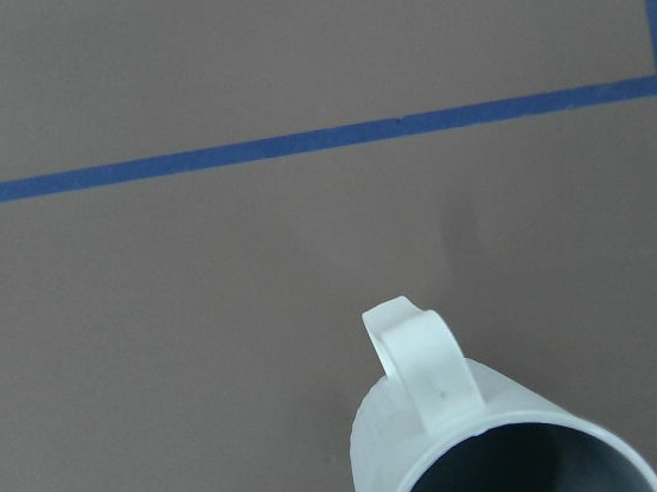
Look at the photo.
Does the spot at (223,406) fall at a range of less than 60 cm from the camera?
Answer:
yes
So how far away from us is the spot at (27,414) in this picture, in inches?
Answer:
11.1
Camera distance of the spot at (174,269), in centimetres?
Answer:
27.8
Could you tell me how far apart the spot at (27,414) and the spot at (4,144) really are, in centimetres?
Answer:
13.7
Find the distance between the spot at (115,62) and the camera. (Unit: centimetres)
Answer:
27.7
